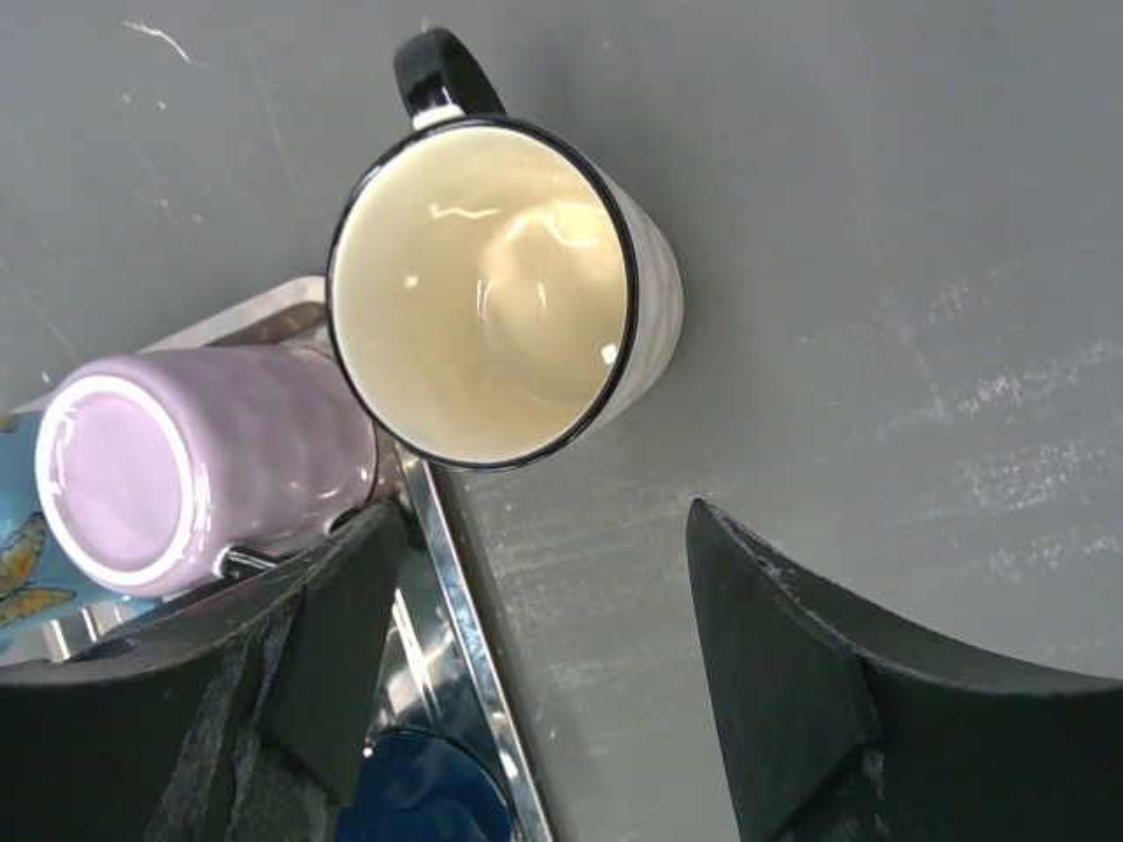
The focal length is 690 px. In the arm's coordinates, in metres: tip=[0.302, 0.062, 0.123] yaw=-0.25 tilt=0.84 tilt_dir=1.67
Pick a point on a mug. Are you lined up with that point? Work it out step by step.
Mug: at (504, 290)
Going straight down, the gripper lands at: (656, 455)
Offset right in the picture ≈ -0.056 m
Offset up in the picture ≈ 0.061 m
Picture right, in the arm's axes = (cos(yaw), sin(yaw)) = (cos(-0.25), sin(-0.25)) = (0.969, -0.247)
Picture up, in the arm's axes = (-sin(yaw), cos(yaw)) = (0.247, 0.969)
Move = offset right × picture right + offset up × picture up = -0.056 × (0.969, -0.247) + 0.061 × (0.247, 0.969) = (-0.039, 0.073) m
Goal = tip + move = (0.302, 0.062) + (-0.039, 0.073) = (0.263, 0.135) m
Distance to move = √((-0.039)² + 0.073²) = 0.083 m
Lined up (within 0.02 m)? 0.083 ≥ 0.02, so no
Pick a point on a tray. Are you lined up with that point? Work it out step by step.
Tray: at (443, 688)
Going straight down, the gripper lands at: (656, 455)
Offset right in the picture ≈ -0.092 m
Offset up in the picture ≈ -0.107 m
Picture right, in the arm's axes = (cos(yaw), sin(yaw)) = (cos(-0.25), sin(-0.25)) = (0.969, -0.247)
Picture up, in the arm's axes = (-sin(yaw), cos(yaw)) = (0.247, 0.969)
Move = offset right × picture right + offset up × picture up = -0.092 × (0.969, -0.247) + (-0.107) × (0.247, 0.969) = (-0.116, -0.081) m
Goal = tip + move = (0.302, 0.062) + (-0.116, -0.081) = (0.186, -0.019) m
Distance to move = √((-0.116)² + (-0.081)²) = 0.141 m
Lined up (within 0.02 m)? 0.141 ≥ 0.02, so no
